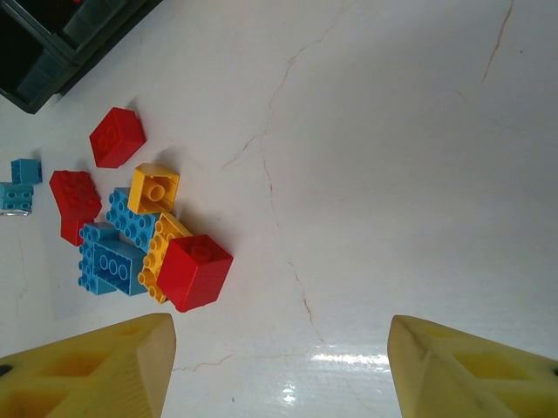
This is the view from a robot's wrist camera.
Is the red lego @ (x=193, y=273) further left than the gripper is? Answer in JSON. -> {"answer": true}
How far is the red lego @ (x=193, y=273) in front of your fingers, counting only the gripper's forward direction? Answer in centimetres. Answer in JSON. -> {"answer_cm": 10.2}
